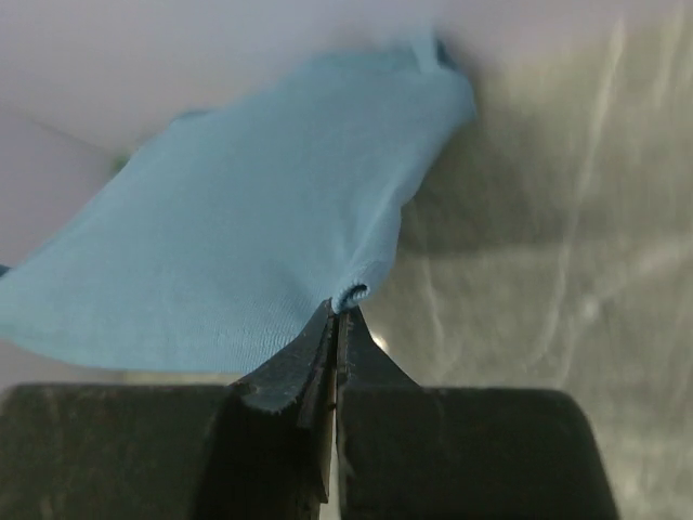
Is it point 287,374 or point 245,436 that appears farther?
point 287,374

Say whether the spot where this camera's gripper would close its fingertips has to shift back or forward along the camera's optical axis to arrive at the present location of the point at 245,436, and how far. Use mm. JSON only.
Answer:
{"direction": "back", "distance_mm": 108}

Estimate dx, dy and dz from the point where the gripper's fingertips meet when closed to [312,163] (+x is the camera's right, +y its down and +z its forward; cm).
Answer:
(-3.6, -10.9, 25.8)

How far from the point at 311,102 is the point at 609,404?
0.40 metres

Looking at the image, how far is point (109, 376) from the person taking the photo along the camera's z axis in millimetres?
771

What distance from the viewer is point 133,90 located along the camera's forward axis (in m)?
0.59

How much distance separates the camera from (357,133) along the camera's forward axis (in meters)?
0.42

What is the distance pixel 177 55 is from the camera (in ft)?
1.68

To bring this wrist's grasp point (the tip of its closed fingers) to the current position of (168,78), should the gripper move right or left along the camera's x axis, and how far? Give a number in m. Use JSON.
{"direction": "left", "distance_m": 0.242}

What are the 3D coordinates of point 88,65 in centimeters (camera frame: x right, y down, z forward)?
(-34.8, -25.1, 54.9)

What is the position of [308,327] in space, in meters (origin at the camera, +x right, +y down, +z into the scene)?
(-0.013, 0.019, 0.115)

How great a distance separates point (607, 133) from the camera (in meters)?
0.39

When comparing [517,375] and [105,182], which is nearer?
[517,375]

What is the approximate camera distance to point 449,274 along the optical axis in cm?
44.9

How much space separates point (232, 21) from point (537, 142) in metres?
0.34

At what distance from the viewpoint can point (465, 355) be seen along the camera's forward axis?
418 millimetres

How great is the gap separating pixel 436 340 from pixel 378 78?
28.5cm

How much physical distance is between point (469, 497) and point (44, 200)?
0.89 m

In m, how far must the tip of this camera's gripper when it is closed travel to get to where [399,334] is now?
0.33

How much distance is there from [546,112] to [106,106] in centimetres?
61.9

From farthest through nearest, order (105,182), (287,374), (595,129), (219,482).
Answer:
(105,182)
(595,129)
(287,374)
(219,482)

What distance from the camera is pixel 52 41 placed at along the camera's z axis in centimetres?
50.9

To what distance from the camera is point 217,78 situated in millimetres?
547

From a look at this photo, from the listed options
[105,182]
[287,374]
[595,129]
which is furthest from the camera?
[105,182]

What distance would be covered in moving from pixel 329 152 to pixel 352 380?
355 mm

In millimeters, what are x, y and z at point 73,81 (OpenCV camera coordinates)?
(-396, -247, 591)

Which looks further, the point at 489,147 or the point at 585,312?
the point at 489,147
